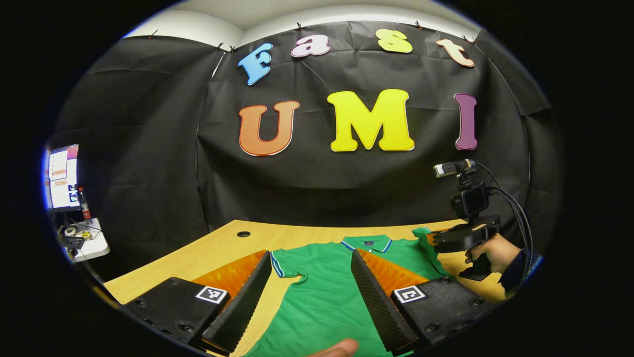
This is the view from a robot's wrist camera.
Operator: nearer the camera? the green polo shirt near [321, 292] or the wooden table near [218, 250]
Robot: The green polo shirt
Operator: Quick one: depth of the spot at [301, 69]? A rough figure will do.
Robot: 55 cm
Operator: closest to cam between the spot at [284, 279] and the spot at [189, 151]?
Robot: The spot at [284, 279]
Operator: Can you tell me whether the spot at [341, 142] or the spot at [371, 256] is closer to the camera?
Robot: The spot at [371, 256]
Operator: What's the distance from my viewpoint to the spot at [263, 101]? A rough figure will do.
Robot: 60 cm
